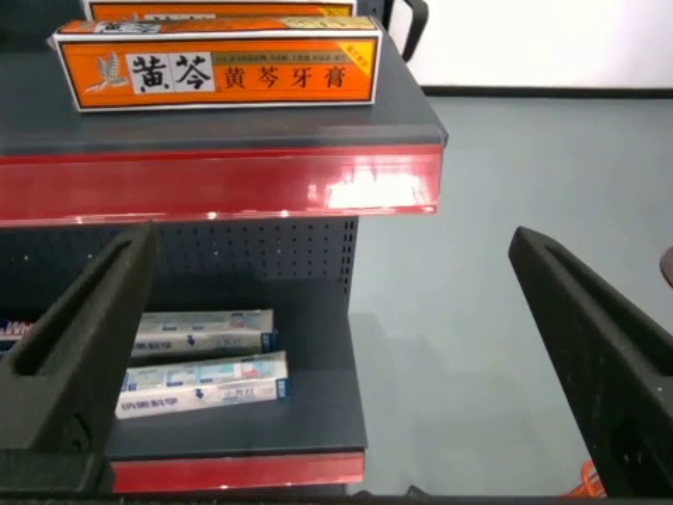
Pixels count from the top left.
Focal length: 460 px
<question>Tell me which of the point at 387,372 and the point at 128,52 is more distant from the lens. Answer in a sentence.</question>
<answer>Out of the point at 387,372 and the point at 128,52, the one further from the camera is the point at 387,372.</answer>
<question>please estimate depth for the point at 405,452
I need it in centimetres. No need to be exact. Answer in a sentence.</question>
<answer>Seen from the camera, the point at 405,452 lies at a depth of 115cm.</answer>
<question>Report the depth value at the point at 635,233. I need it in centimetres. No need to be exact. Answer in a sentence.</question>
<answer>The point at 635,233 sits 189cm from the camera.</answer>
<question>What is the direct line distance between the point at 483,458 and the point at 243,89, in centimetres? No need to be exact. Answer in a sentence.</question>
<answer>The distance from the point at 483,458 to the point at 243,89 is 116cm.</answer>
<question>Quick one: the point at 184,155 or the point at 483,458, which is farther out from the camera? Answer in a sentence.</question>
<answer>Measured from the camera, the farther of the point at 483,458 and the point at 184,155 is the point at 483,458.</answer>
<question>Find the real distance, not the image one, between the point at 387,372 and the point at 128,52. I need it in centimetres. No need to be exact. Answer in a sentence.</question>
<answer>The segment joining the point at 387,372 and the point at 128,52 has a length of 117cm.</answer>
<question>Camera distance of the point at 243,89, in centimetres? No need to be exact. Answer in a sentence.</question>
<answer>The point at 243,89 has a depth from the camera of 29cm.</answer>
